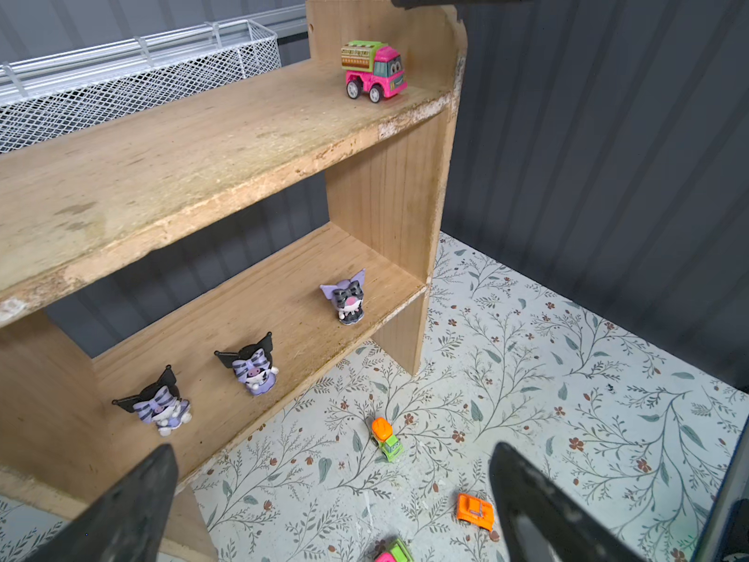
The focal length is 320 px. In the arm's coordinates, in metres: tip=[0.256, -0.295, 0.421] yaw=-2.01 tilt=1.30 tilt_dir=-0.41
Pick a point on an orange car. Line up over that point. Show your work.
Orange car: at (473, 510)
Going straight down, the gripper lands: below the picture
Error right in the picture ≈ 0.138 m
Error up in the picture ≈ 0.075 m
Picture right, in the arm's axes = (cos(yaw), sin(yaw)) = (cos(-2.01), sin(-2.01)) = (-0.425, -0.905)
Picture up, in the arm's axes = (-sin(yaw), cos(yaw)) = (0.905, -0.425)
Move = error right × picture right + error up × picture up = 0.138 × (-0.425, -0.905) + 0.075 × (0.905, -0.425) = (0.009, -0.157) m
Goal = tip + move = (0.256, -0.295) + (0.009, -0.157) = (0.265, -0.452) m
Distance to move = √(0.009² + (-0.157)²) = 0.157 m
Lined up to begin with (within 0.02 m)? 0.157 ≥ 0.02, so no
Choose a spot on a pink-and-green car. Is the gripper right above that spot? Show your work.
Pink-and-green car: at (370, 61)
Going straight down, the gripper lands: below the picture
Error right in the picture ≈ 0.038 m
Error up in the picture ≈ 0.246 m
Picture right, in the arm's axes = (cos(yaw), sin(yaw)) = (cos(-2.01), sin(-2.01)) = (-0.425, -0.905)
Picture up, in the arm's axes = (-sin(yaw), cos(yaw)) = (0.905, -0.425)
Move = error right × picture right + error up × picture up = 0.038 × (-0.425, -0.905) + 0.246 × (0.905, -0.425) = (0.206, -0.139) m
Goal = tip + move = (0.256, -0.295) + (0.206, -0.139) = (0.462, -0.434) m
Distance to move = √(0.206² + (-0.139)²) = 0.249 m
Lined up (within 0.02 m)? 0.249 ≥ 0.02, so no
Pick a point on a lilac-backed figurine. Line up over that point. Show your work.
Lilac-backed figurine: at (346, 293)
Going straight down, the gripper lands: below the picture
Error right in the picture ≈ 0.003 m
Error up in the picture ≈ 0.206 m
Picture right, in the arm's axes = (cos(yaw), sin(yaw)) = (cos(-2.01), sin(-2.01)) = (-0.425, -0.905)
Picture up, in the arm's axes = (-sin(yaw), cos(yaw)) = (0.905, -0.425)
Move = error right × picture right + error up × picture up = 0.003 × (-0.425, -0.905) + 0.206 × (0.905, -0.425) = (0.185, -0.090) m
Goal = tip + move = (0.256, -0.295) + (0.185, -0.090) = (0.441, -0.385) m
Distance to move = √(0.185² + (-0.090)²) = 0.206 m
Lined up to begin with (within 0.02 m)? 0.206 ≥ 0.02, so no
